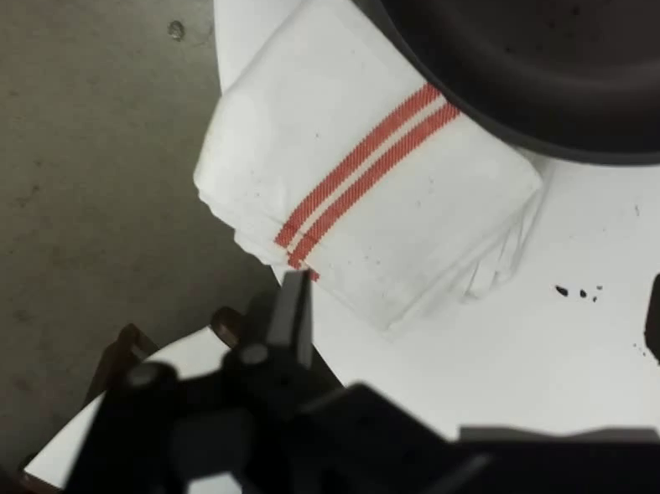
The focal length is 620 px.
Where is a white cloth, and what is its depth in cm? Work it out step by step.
Position in the image: (366, 190)
Endpoints: (244, 73), (482, 294)
Span in pixels = sqrt((482 - 244)**2 + (294 - 73)**2) = 325 px
Physical span ~ 21.0 cm
Depth = focal length * physical span / span in pixels = 620 * 21.0 / 325 = 40.1 cm
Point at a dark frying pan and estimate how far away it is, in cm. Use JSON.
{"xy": [635, 41], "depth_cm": 36.2}
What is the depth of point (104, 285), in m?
1.36
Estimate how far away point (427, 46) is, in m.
0.33
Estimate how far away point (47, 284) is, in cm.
136.8
